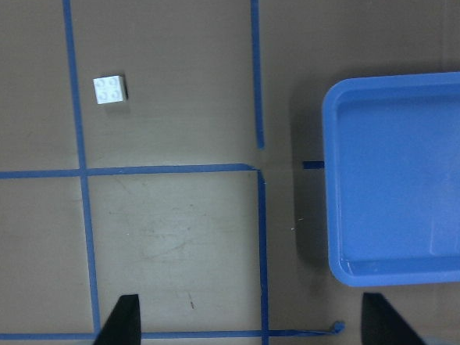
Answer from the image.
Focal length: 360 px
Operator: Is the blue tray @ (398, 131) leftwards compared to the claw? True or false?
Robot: False
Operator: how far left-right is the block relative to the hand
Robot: 164 mm left
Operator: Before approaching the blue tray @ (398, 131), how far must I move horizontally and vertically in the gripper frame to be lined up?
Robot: 213 mm right, then 69 mm up
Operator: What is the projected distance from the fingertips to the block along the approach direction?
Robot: 322 mm
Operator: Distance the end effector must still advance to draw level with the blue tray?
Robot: 326 mm
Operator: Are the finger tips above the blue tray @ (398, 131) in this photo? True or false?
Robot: False
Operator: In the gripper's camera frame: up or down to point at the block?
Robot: Up
